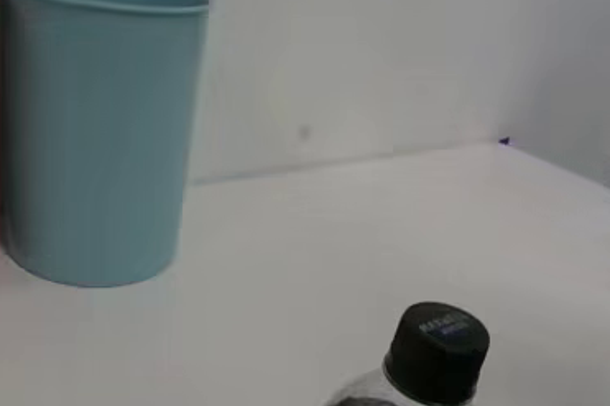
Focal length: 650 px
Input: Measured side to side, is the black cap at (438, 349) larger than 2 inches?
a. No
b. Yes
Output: a
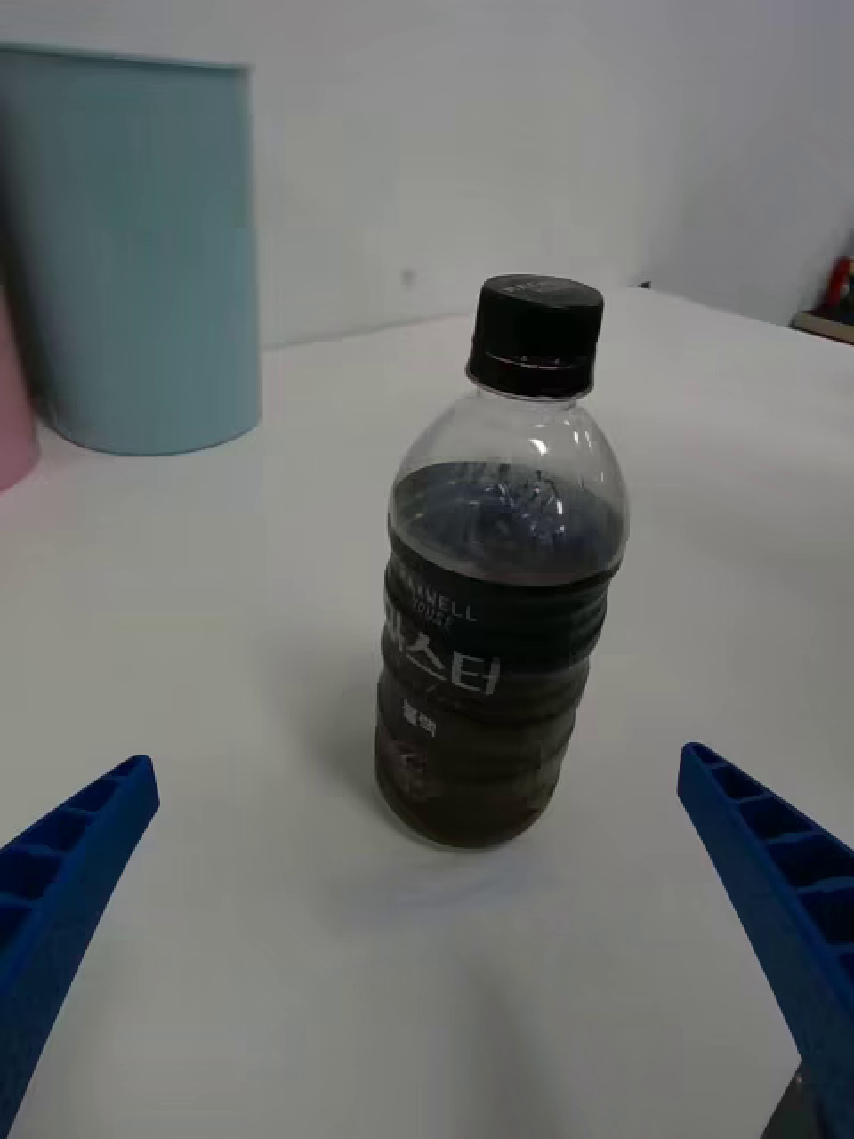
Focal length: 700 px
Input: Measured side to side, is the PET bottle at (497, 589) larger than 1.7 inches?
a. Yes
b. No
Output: a
